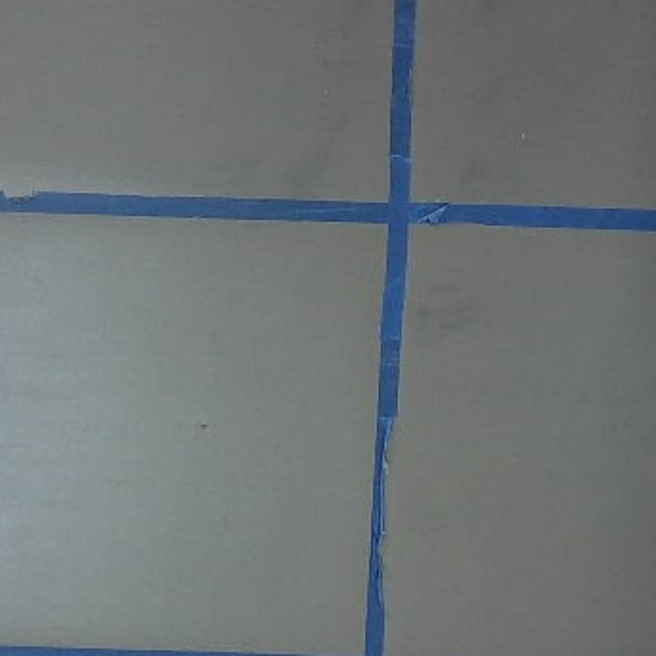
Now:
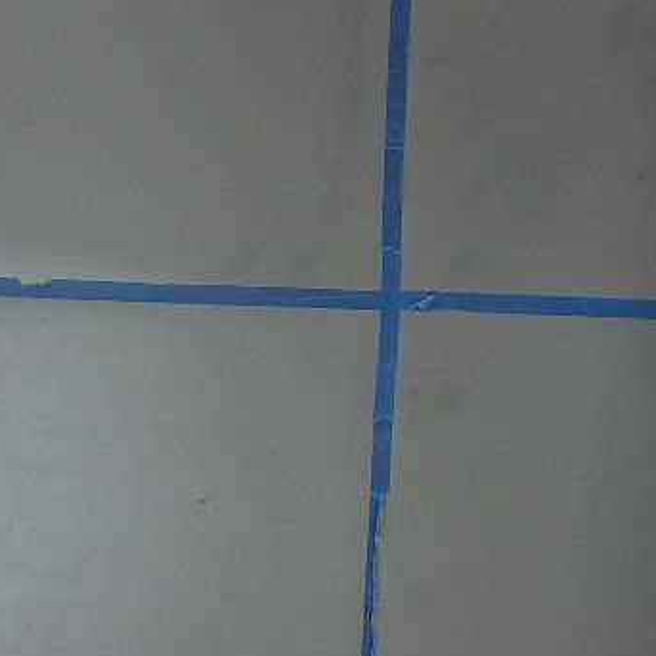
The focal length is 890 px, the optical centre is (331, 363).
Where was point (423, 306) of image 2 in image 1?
[434, 219]
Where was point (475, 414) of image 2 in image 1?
[487, 333]
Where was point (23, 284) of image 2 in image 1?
[8, 197]
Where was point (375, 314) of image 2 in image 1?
[383, 228]
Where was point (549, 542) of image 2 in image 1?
[564, 467]
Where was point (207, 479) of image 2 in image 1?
[206, 403]
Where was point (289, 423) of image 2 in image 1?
[292, 344]
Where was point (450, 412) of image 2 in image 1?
[461, 331]
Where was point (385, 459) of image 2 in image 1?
[393, 382]
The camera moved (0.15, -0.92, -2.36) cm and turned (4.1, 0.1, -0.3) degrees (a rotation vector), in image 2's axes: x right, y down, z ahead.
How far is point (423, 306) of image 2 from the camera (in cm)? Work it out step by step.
In image 1: (434, 219)
Lens distortion: small
Corrected for the turn = (434, 219) rotated by (-4.1, -0.1, 0.3) degrees = (432, 284)
Parallax in y = 284 - 306 = -22 px
Pixels from centre = 284 - 363 = -79 px
Depth = (focal length * move down - pixels from centre * move ahead) / parallax = (890 * (-0.92) - (-79) * (-2.36)) / (-22) = (-818.8 - 186.44) / (-22) = -1005.24 / (-22) = 45.7 cm
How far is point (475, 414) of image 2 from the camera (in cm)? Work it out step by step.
In image 1: (487, 333)
Lens distortion: small
Corrected for the turn = (487, 333) rotated by (-4.1, -0.1, 0.3) degrees = (485, 398)
Parallax in y = 398 - 414 = -16 px
Pixels from centre = 398 - 363 = 35 px
Depth = (focal length * move down - pixels from centre * move ahead) / parallax = (890 * (-0.92) - 35 * (-2.36)) / (-16) = (-818.8 - (-82.6)) / (-16) = -736.2 / (-16) = 46.0 cm
